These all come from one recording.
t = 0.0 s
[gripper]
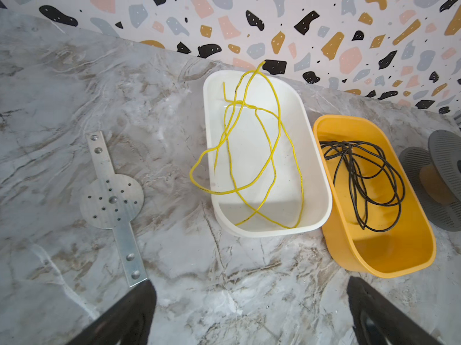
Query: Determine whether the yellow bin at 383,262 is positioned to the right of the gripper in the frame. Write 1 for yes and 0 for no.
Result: 1
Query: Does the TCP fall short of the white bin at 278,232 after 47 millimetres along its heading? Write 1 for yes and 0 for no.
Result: 1
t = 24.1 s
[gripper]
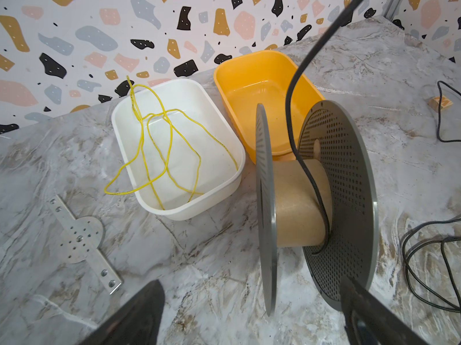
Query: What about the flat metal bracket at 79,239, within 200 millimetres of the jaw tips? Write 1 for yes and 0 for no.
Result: 0
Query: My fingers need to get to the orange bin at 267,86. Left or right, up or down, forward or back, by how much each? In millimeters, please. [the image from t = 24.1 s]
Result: right 41 millimetres, then up 71 millimetres, then forward 435 millimetres
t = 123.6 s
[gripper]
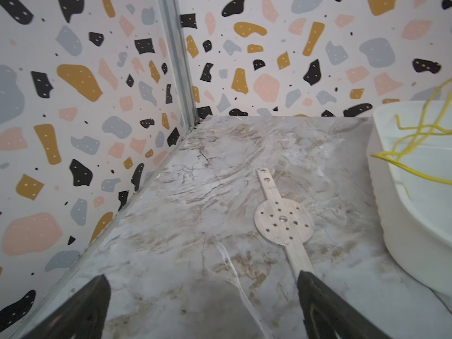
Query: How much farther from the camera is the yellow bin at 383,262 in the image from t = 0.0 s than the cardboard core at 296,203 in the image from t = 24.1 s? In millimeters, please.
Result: 136 millimetres
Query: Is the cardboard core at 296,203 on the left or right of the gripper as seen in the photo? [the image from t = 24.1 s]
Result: right
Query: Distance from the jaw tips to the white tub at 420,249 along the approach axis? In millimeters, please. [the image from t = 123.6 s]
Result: 45 millimetres
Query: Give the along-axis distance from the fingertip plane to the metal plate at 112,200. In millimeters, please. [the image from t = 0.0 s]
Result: 148 millimetres
